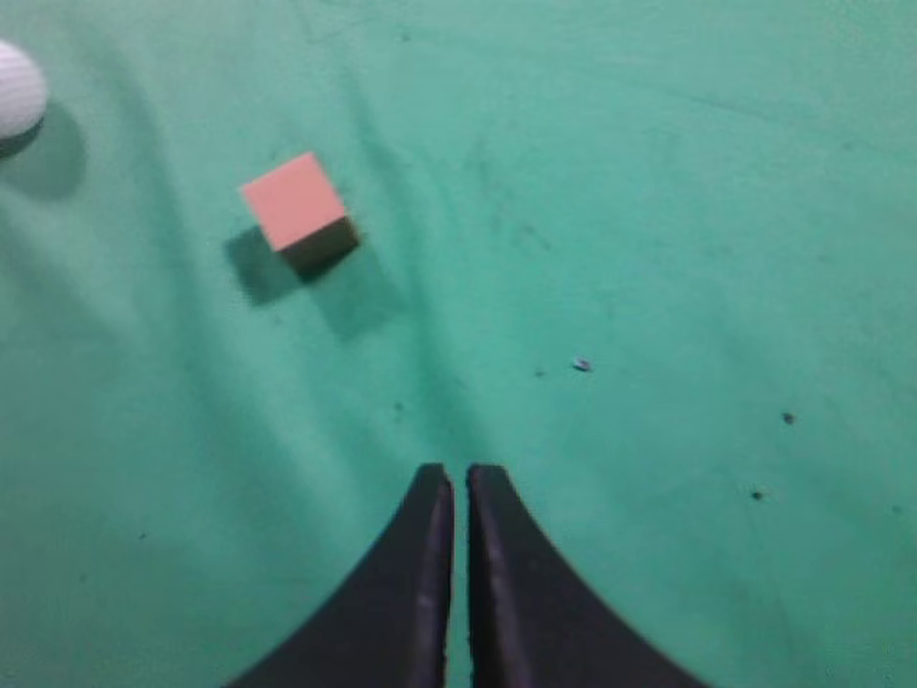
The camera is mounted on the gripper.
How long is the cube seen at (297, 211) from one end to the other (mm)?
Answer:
Probably 45 millimeters.
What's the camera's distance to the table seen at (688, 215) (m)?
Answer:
Its depth is about 0.295 meters.
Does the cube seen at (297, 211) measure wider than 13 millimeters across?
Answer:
yes
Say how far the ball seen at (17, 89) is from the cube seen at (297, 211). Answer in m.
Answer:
I'd say 0.129 meters.
